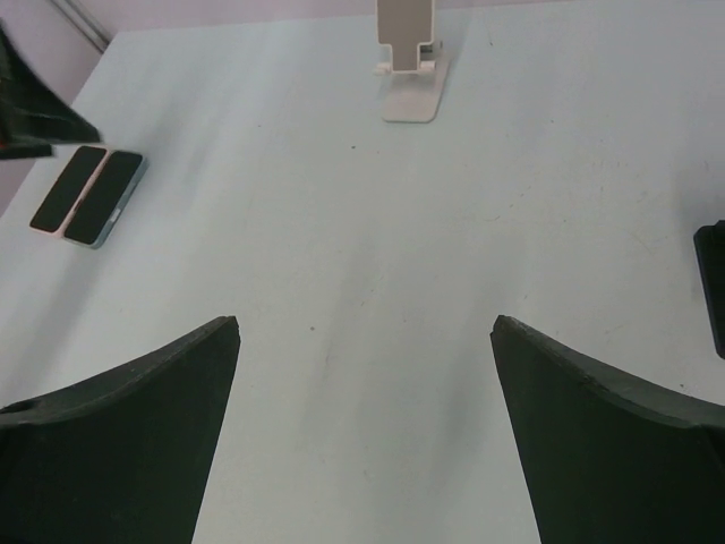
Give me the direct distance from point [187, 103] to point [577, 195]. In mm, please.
549 mm.
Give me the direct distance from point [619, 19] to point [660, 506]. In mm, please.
576 mm.
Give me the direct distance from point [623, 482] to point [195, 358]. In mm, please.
97 mm.
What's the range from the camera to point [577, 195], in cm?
41.9 cm.
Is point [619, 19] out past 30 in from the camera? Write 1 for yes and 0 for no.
0
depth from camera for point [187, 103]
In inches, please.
25.6 in.
